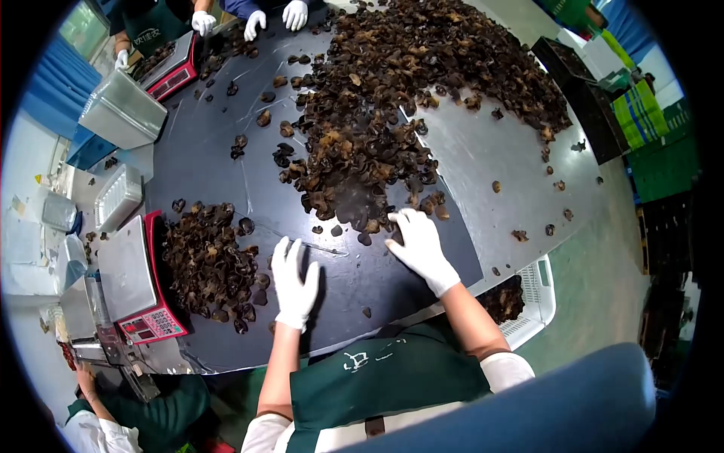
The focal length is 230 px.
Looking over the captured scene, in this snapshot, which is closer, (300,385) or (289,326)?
(300,385)

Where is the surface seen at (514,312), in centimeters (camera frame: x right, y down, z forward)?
(73.5, 37.7, 81.7)

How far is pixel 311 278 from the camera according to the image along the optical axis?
0.390m

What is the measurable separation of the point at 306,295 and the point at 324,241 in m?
0.127

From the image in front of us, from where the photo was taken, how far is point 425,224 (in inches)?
16.45

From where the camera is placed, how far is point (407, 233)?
41.2 cm

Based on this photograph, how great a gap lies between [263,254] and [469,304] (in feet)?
1.341

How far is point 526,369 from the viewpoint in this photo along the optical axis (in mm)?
207

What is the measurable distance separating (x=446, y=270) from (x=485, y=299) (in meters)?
0.658

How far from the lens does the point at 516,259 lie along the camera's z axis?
0.458 metres

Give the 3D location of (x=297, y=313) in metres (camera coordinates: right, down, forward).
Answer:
(-0.094, 0.141, 0.368)

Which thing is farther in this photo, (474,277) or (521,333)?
(521,333)

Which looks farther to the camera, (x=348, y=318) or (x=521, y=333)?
(x=521, y=333)

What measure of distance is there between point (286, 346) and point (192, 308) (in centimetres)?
29.1

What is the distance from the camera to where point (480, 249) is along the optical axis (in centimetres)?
46.3

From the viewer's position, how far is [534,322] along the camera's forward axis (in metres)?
0.717

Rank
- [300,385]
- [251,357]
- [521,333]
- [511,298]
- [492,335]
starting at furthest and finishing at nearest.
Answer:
1. [511,298]
2. [521,333]
3. [251,357]
4. [492,335]
5. [300,385]

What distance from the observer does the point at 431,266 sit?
0.381 m

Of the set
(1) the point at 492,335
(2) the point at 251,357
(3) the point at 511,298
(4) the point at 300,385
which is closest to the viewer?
(4) the point at 300,385

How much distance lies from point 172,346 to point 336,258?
1.765 ft

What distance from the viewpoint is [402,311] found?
454 mm

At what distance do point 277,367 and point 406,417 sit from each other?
9.61 inches

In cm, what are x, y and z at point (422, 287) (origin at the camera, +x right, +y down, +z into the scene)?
(14.3, 11.9, 45.5)
